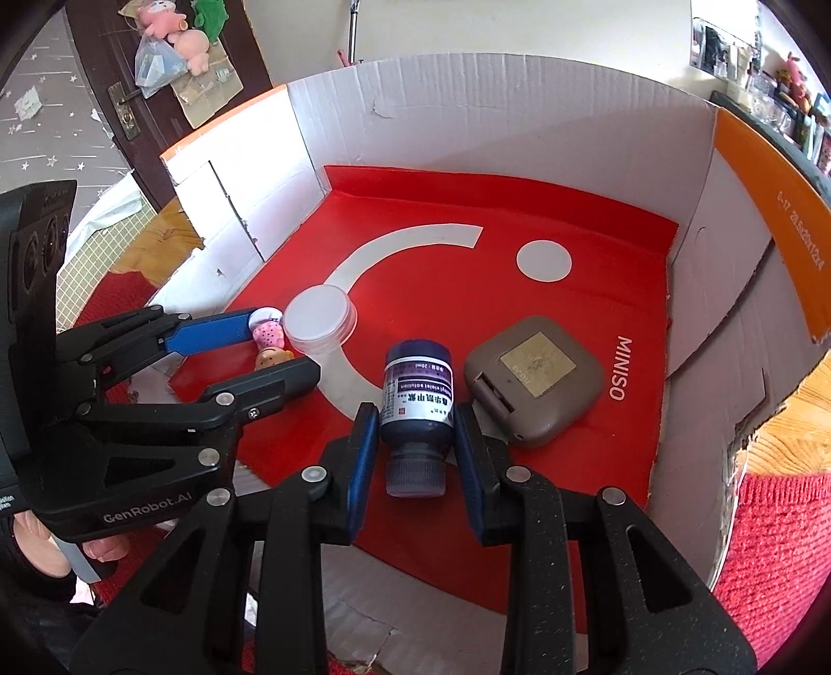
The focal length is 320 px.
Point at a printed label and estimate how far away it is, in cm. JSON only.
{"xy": [416, 383], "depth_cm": 11.1}
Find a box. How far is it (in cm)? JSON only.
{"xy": [269, 170], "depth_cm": 19.8}
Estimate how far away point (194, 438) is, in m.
0.085
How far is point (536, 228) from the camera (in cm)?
18.2
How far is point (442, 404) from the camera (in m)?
0.109
